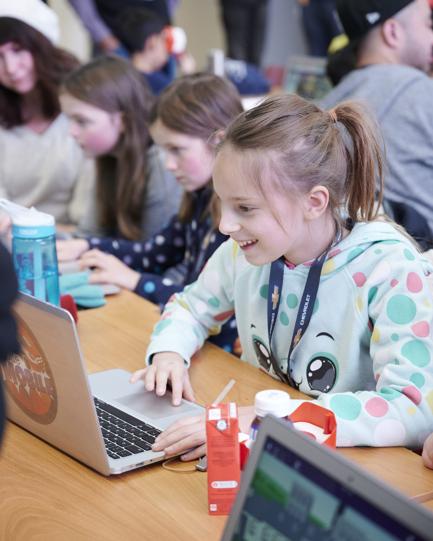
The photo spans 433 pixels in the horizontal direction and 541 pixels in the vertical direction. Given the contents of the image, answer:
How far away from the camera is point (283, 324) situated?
106 centimetres

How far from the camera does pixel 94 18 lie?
3809 millimetres

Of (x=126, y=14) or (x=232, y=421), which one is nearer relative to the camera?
(x=232, y=421)

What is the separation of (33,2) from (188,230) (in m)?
1.33

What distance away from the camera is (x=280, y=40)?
6.39 metres

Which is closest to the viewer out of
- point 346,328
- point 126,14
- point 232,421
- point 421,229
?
point 232,421

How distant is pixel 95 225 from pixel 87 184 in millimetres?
267

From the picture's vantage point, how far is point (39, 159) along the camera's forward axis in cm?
242

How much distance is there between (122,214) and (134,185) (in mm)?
117

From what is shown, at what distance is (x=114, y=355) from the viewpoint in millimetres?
1140

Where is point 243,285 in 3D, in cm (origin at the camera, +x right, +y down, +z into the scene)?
(5, 3, 114)

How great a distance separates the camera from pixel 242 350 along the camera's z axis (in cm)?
124

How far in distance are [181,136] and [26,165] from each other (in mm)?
1121

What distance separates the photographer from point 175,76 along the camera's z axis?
3.98m

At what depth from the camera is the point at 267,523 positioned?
0.49 metres

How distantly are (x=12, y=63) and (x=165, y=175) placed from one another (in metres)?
0.88

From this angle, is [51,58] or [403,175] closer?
[403,175]

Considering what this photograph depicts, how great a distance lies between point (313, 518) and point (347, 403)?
15.4 inches

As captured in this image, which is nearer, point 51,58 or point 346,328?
point 346,328

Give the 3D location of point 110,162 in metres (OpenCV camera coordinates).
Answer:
(-0.40, -0.41, 2.16)

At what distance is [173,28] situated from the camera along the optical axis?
3.72m

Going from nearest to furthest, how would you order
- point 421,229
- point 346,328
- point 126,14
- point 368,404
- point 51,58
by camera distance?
1. point 368,404
2. point 346,328
3. point 421,229
4. point 51,58
5. point 126,14

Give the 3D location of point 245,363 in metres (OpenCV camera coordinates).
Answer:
(0.06, 0.18, 1.11)
